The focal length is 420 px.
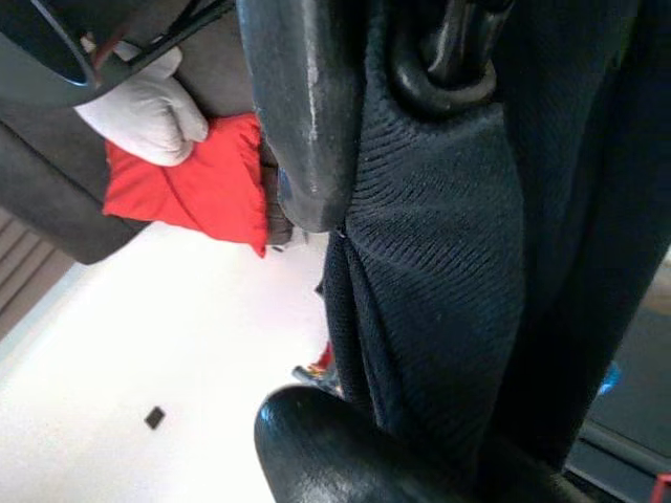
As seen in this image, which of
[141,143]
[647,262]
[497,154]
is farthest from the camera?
[141,143]

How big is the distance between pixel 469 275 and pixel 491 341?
0.011 m

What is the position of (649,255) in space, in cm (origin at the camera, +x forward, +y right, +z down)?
(8.4, 6.3, -0.1)

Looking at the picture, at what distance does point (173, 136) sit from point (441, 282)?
905mm

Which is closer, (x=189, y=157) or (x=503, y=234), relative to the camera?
(x=503, y=234)

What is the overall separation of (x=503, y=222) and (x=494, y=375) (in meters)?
0.023

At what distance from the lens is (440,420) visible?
0.064 meters

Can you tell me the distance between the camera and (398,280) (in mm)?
69

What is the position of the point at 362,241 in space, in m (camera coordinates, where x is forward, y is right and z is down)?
(0.071, 0.004, -0.003)

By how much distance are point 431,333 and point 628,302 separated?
49mm

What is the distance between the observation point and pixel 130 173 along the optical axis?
3.385 ft

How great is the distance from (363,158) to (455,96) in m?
0.015

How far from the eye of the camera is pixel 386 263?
0.225 feet

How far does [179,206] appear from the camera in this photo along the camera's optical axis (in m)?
1.051

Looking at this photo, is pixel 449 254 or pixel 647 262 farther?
pixel 647 262

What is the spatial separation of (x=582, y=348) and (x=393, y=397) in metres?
0.044

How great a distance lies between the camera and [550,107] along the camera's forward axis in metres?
0.066

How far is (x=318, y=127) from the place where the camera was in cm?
5.7

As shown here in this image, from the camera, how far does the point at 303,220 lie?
7.9 centimetres

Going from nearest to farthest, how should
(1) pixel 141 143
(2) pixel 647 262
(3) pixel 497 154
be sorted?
(3) pixel 497 154 → (2) pixel 647 262 → (1) pixel 141 143

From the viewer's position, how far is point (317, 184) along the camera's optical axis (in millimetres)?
66

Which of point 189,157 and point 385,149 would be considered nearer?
point 385,149

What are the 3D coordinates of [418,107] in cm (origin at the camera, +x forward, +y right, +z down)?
(5.6, 1.1, -2.0)
